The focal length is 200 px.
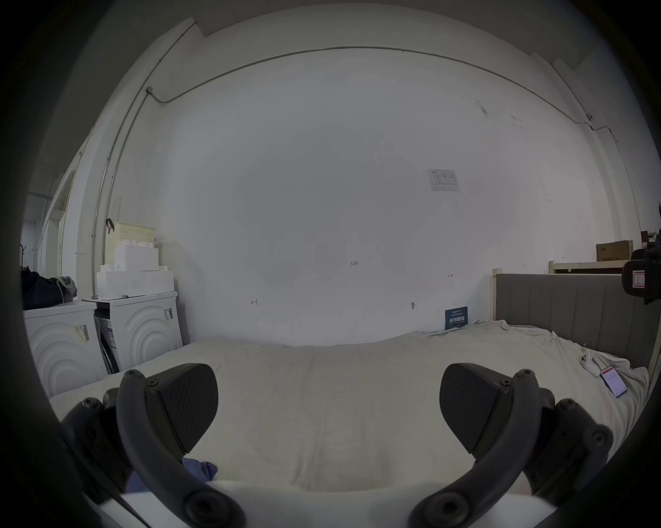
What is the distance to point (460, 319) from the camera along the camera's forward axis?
1.098 meters

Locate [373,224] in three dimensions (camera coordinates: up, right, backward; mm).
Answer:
(238, 258, -1165)

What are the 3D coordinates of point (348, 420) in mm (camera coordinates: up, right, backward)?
(-423, 49, -433)

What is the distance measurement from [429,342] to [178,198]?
80.05 inches

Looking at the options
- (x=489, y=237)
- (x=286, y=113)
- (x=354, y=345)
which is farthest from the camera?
(x=286, y=113)

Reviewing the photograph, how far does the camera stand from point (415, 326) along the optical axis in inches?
44.01

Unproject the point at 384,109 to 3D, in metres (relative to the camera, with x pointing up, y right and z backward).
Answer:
(1.165, 0.409, -1.182)

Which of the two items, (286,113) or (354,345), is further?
(286,113)

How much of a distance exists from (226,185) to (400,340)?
4.981ft

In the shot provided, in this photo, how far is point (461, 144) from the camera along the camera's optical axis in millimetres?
1129

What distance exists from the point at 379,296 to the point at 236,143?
150.6cm

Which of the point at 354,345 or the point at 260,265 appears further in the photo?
the point at 260,265

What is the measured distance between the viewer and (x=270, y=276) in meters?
1.194

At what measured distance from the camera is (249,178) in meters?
1.232

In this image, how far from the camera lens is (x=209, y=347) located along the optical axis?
1.003 metres

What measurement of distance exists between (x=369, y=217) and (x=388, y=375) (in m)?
0.862

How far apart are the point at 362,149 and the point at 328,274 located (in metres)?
0.858

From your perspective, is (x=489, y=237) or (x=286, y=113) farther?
(x=286, y=113)

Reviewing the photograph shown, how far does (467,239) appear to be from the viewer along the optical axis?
1116 mm

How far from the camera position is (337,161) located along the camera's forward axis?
119.4cm

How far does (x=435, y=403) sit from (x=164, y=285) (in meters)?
1.597

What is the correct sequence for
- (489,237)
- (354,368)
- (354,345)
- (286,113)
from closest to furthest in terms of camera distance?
(354,368)
(354,345)
(489,237)
(286,113)

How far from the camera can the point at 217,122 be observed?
128.2 centimetres
